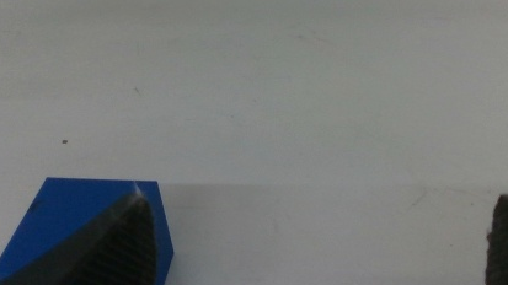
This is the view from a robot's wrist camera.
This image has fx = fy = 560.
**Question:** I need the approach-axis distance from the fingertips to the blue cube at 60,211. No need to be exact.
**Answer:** 4 inches

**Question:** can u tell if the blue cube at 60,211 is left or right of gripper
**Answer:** Left

